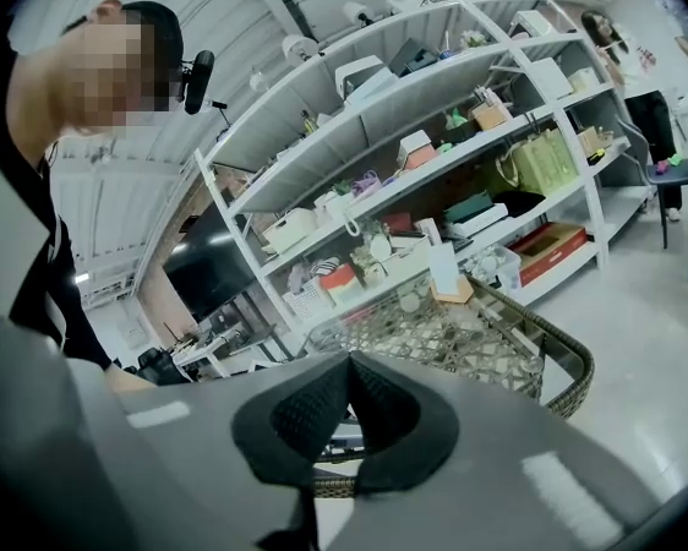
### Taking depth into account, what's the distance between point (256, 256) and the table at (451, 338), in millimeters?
1161

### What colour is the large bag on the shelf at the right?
The bag is light green.

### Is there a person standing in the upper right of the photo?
Yes, a person with long dark hair is standing there.

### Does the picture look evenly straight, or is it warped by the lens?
It is strongly warped by a wide-angle lens, so straight lines look curved and tilted.

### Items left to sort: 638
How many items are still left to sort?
638 items

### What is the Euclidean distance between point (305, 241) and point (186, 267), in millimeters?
1280

